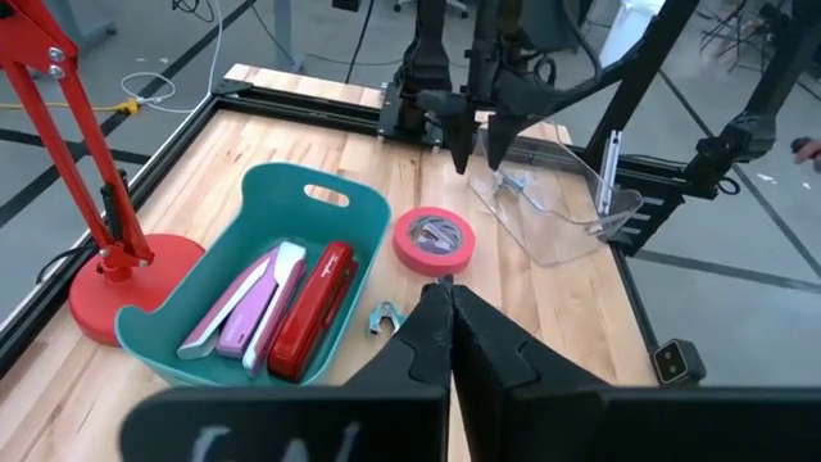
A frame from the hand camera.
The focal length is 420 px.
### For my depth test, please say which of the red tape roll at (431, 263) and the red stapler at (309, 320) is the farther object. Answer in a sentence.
Comparing the red tape roll at (431, 263) with the red stapler at (309, 320), the object at greater depth is the red tape roll.

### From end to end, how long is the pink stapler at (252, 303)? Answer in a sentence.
A ruler laid along the pink stapler at (252, 303) would read about 15.3 cm.

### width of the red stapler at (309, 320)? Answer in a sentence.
The red stapler at (309, 320) measures 4.5 cm across.

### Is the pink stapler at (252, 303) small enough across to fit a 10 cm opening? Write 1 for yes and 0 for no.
1

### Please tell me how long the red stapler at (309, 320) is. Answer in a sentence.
At its longest, the red stapler at (309, 320) measures roughly 16.6 cm.

